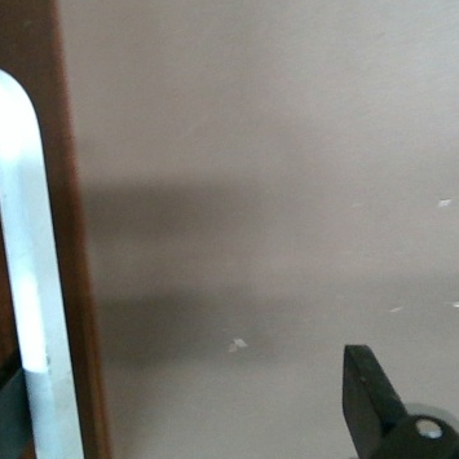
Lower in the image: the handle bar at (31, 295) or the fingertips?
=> The fingertips
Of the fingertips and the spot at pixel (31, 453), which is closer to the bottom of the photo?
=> The spot at pixel (31, 453)
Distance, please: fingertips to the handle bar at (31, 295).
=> About 64 mm
